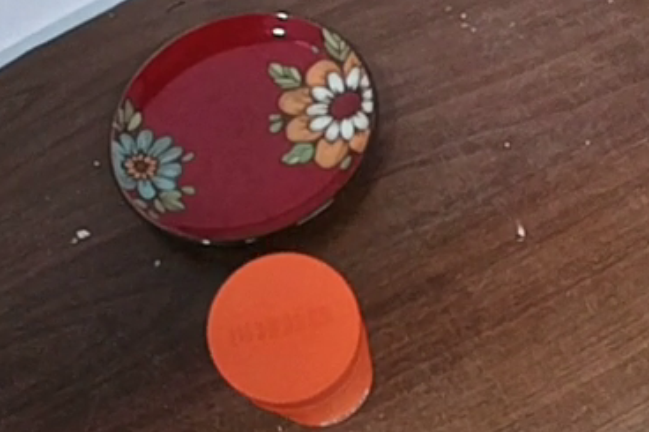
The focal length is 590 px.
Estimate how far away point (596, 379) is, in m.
0.271
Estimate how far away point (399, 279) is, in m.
0.304
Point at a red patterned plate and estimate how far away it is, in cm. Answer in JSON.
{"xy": [244, 124], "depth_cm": 34.4}
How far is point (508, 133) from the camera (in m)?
0.329
